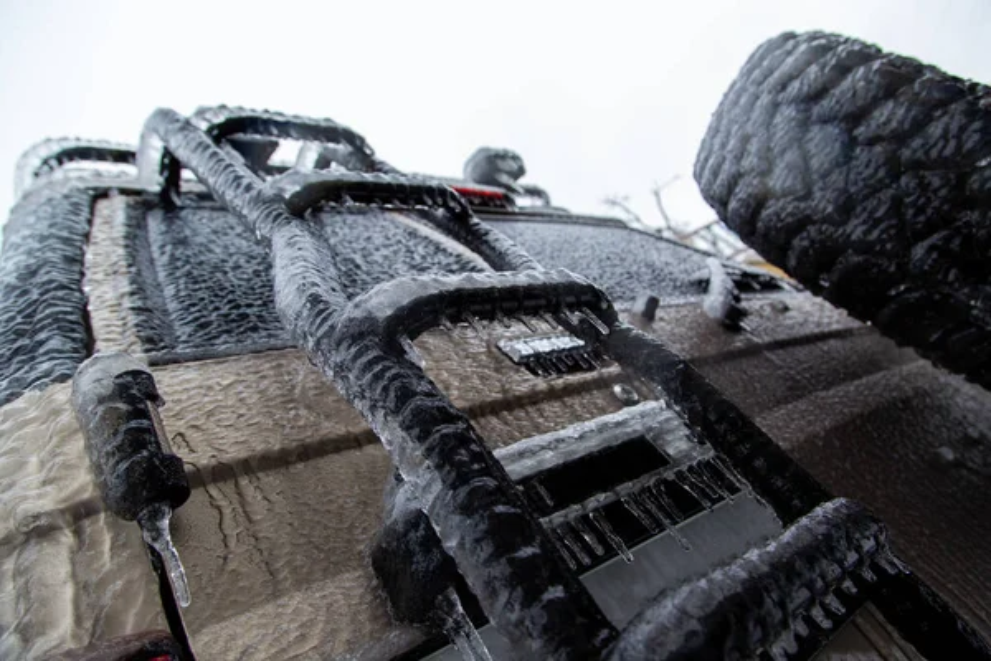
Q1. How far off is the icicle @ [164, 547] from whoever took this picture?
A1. about 422 mm

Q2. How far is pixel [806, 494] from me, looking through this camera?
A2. about 436 mm

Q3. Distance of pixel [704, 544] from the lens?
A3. about 561 mm

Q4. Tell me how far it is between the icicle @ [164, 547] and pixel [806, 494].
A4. about 422 mm

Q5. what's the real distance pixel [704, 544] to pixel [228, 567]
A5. about 380 mm

